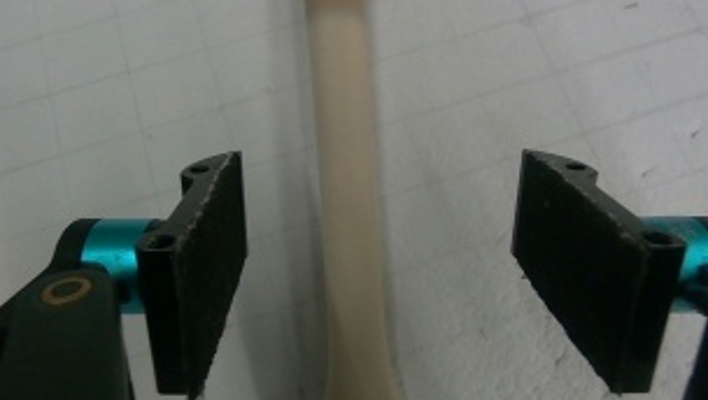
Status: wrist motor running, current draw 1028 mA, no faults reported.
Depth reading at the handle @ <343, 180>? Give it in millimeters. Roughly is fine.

138 mm

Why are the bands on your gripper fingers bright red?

They aren't red; the bands on my gripper fingers are teal blue.

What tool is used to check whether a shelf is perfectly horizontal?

A spirit level

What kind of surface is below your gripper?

A pale surface with faint grid lines

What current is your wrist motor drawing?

1028 mA

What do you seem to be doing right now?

I seem to be lining up my open gripper to grasp a long cream-coloured object.

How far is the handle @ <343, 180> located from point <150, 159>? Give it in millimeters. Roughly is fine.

54 mm

